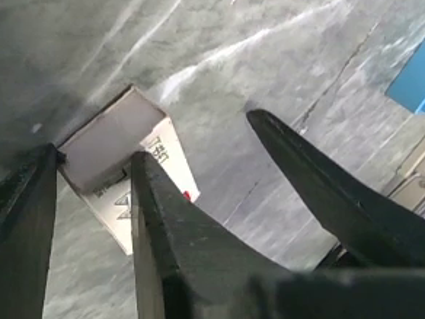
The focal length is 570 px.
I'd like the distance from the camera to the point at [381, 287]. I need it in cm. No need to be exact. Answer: 4
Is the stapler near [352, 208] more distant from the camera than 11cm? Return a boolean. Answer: true
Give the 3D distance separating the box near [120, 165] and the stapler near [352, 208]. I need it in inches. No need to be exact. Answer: 3
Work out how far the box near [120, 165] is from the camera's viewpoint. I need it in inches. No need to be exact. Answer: 6
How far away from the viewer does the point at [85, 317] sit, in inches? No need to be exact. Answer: 9
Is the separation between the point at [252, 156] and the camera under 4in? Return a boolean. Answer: false
